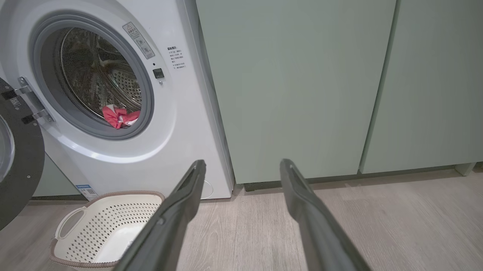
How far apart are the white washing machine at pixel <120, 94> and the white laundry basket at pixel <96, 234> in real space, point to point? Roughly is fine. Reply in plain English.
Close to 500 mm.
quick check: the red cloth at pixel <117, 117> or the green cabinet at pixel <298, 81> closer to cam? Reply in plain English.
It's the green cabinet.
